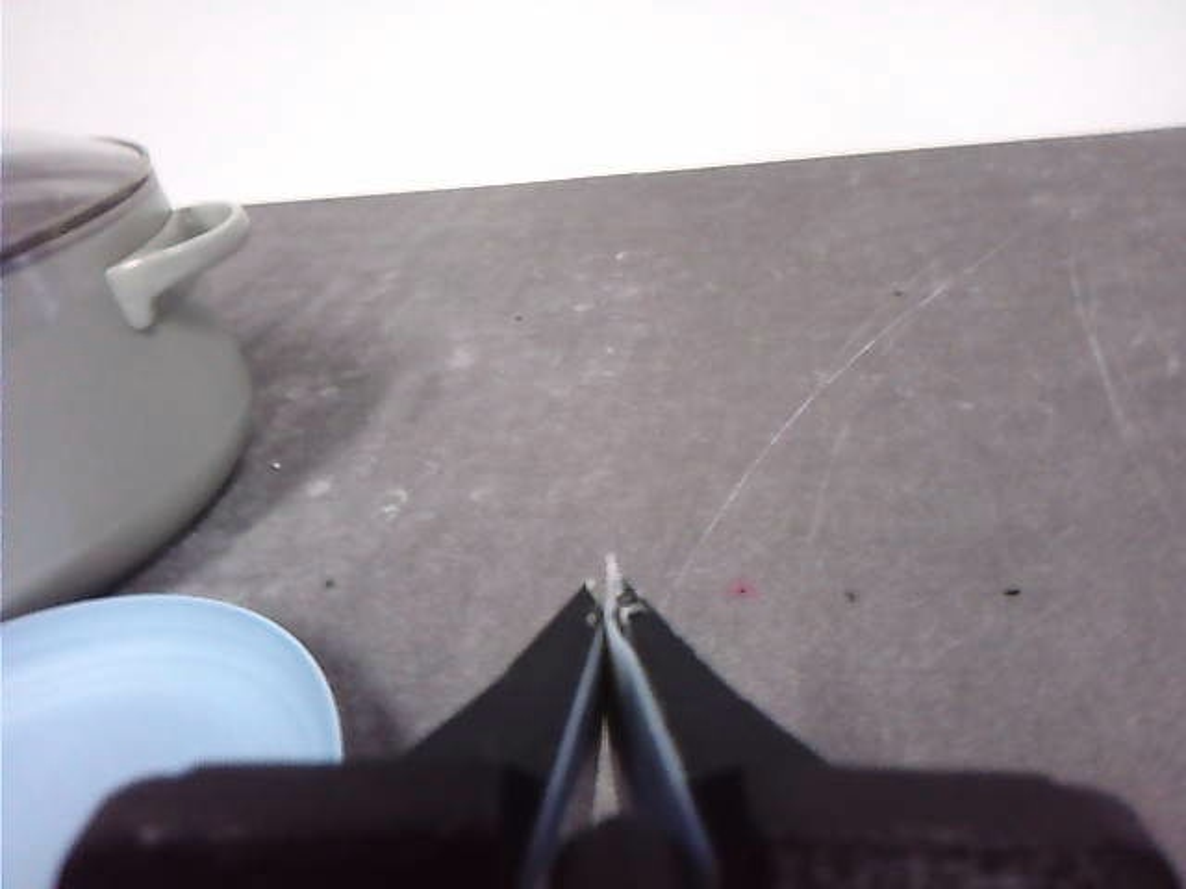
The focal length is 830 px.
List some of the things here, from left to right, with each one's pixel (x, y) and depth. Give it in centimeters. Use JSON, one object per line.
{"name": "light blue plate", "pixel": [97, 697], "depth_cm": 28.2}
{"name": "gray pot", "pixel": [126, 404], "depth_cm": 30.8}

